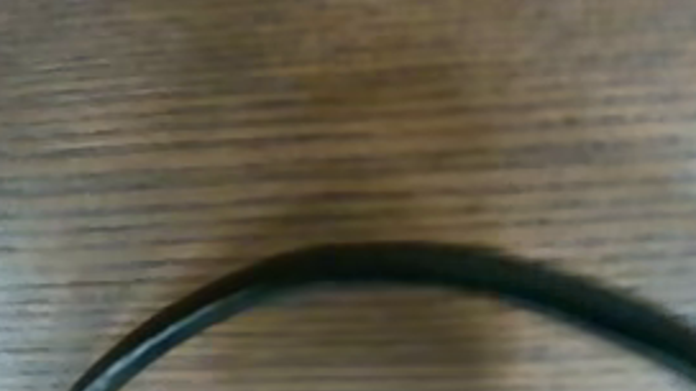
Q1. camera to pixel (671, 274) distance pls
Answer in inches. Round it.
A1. around 4 inches

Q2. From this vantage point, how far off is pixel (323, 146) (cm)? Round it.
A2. around 10 centimetres

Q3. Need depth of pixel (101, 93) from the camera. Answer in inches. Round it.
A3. around 4 inches

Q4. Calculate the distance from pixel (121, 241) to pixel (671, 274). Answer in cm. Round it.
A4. around 7 centimetres

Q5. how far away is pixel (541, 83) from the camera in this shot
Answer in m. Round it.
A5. around 0.09 metres

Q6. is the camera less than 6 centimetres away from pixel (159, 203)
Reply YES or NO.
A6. NO

